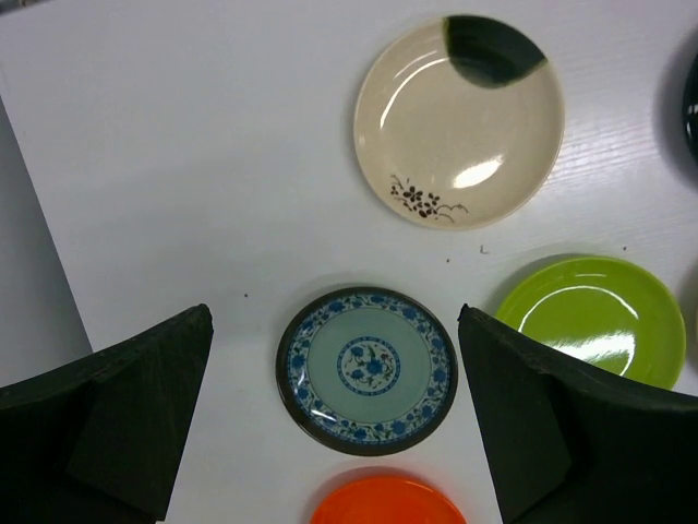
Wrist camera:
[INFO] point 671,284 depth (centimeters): 33.3
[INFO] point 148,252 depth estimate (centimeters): 36.6
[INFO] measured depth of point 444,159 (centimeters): 33.1
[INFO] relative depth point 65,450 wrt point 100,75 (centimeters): -26.7
